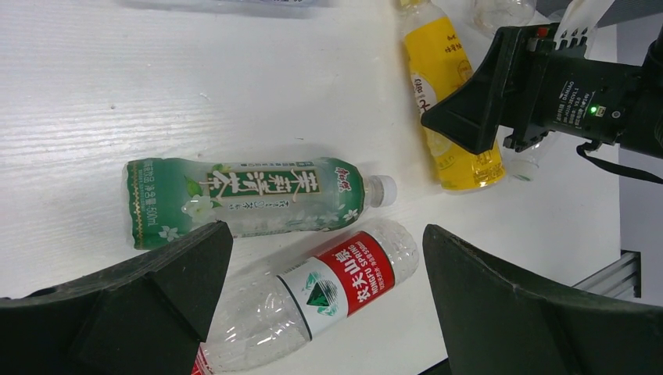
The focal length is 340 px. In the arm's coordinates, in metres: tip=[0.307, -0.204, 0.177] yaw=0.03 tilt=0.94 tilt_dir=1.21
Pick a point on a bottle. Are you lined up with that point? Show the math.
Bottle: pixel (274, 316)
Spot straight below the gripper: (262, 207)
Error right in the picture ≈ 0.013 m
Error up in the picture ≈ -0.087 m
Picture right, in the arm's axes = (cos(yaw), sin(yaw)) = (cos(0.03), sin(0.03)) = (1.000, 0.030)
Picture up, in the arm's axes = (-sin(yaw), cos(yaw)) = (-0.030, 1.000)
Move = error right · picture right + error up · picture up = 0.013 · (1.000, 0.030) + (-0.087) · (-0.030, 1.000) = (0.016, -0.087) m
New position = tip + move = (0.307, -0.204) + (0.016, -0.087) = (0.323, -0.291) m
Length of the move = √(0.016² + (-0.087)²) = 0.088 m
Lined up (within 0.02 m)? 0.088 ≥ 0.02, so no
